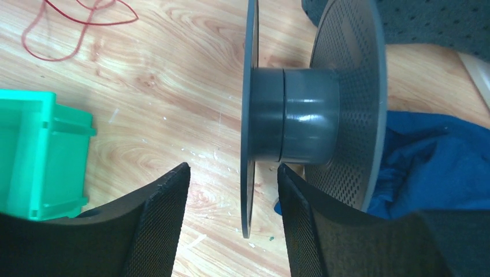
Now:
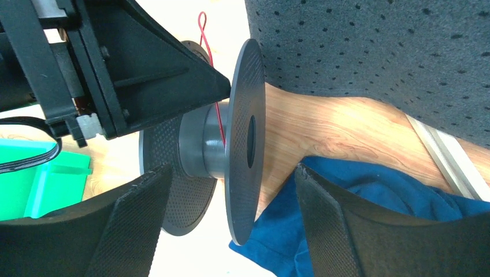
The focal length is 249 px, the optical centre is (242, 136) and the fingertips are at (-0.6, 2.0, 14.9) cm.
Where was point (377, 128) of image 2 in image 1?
[432, 80]
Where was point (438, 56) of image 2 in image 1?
out of view
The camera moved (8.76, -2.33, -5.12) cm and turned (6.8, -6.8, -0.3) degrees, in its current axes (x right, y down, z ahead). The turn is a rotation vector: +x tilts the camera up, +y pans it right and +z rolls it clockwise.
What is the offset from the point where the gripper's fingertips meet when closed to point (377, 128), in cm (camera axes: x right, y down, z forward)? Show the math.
Match in image 1: (432, 80)
Lens distortion: small
With the camera's turn undone = (432, 80) rotated by (-6.8, 6.8, 0.3) degrees = (479, 107)
Parallax in x = 479 - 377 = 102 px
Pixels from centre = 479 - 242 = 237 px
Depth = (focal length * move right - pixels from centre * move ahead) / parallax = (249 * 8.76 - 237 * (-5.12)) / 102 = (2181.24 - (-1213.44)) / 102 = 3394.68 / 102 = 33.3 cm
Right of the camera = (x - centre x) * depth / focal length = (377 - 242) * 33.3 / 249 = 18.1 cm
Down from the camera = (y - centre y) * depth / focal length = (128 - 136) * 33.3 / 249 = -1.1 cm
Offset = (right, down, depth) - fingertips = (18.1, -1.1, 33.3) - (-0.6, 2.0, 14.9) = (18.7, -3.1, 18.4) cm
Between the fingers? no
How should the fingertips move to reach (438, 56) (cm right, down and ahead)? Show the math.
Match in image 1: out of view, so can't triangulate
Depth: about 15.4 cm
Right of the camera: about 12.3 cm
Down from the camera: about -5.0 cm
Offset = (right, down, depth) - fingertips = (12.3, -5.0, 15.4) - (-0.6, 2.0, 14.9) = (12.9, -7.0, 0.5) cm
Between the fingers? no
